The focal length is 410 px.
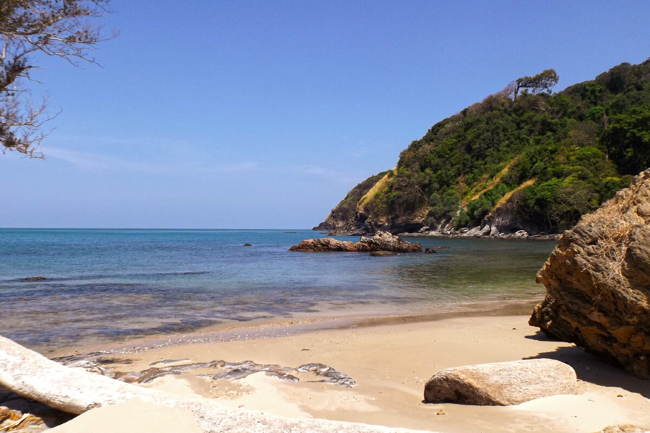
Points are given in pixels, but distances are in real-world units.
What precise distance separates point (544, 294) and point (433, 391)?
11.2 meters

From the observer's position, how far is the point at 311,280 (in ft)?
64.7

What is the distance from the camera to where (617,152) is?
55.3m

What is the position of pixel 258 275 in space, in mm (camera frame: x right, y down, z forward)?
(-3546, 3115, 21516)

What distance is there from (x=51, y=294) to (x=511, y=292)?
654 inches

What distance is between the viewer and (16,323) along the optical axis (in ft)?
32.7

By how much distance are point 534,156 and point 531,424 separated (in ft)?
231

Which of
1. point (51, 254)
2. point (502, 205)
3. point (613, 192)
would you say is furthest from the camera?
point (502, 205)

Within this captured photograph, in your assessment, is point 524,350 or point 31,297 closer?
point 524,350

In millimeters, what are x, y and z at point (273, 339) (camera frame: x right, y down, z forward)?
(-1053, 2509, 8266)

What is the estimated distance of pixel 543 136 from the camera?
7031 centimetres

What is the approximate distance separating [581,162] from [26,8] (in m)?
65.6

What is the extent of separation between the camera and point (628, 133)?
51969 mm

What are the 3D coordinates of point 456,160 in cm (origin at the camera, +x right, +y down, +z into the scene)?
(2585, -1103, 7988)

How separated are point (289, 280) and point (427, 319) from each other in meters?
10.2

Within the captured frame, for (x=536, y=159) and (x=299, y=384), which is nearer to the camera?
(x=299, y=384)

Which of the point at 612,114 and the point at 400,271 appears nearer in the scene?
the point at 400,271

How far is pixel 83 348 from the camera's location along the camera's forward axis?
786cm

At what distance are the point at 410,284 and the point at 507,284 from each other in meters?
3.85

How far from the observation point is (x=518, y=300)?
13.1m

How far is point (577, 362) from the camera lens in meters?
5.74

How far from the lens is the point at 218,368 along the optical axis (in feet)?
18.9

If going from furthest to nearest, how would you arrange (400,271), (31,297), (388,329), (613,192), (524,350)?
(613,192) → (400,271) → (31,297) → (388,329) → (524,350)
